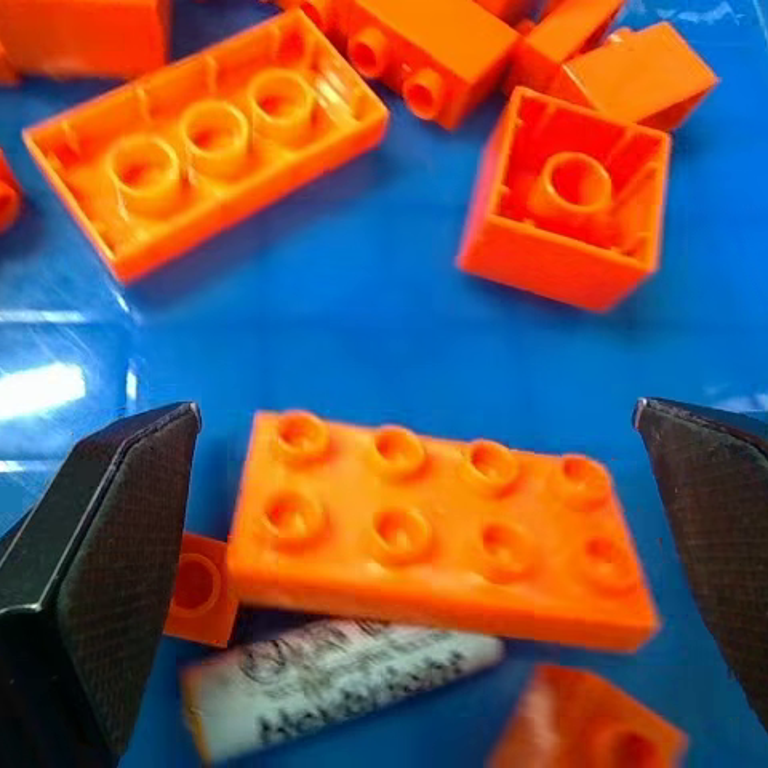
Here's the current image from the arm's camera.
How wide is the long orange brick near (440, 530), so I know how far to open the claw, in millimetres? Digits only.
28

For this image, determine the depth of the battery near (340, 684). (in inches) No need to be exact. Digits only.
4

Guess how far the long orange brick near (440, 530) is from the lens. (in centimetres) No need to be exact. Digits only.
9

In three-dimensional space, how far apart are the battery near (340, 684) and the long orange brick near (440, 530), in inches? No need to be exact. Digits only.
1

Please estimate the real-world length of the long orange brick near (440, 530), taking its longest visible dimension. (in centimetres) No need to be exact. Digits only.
6

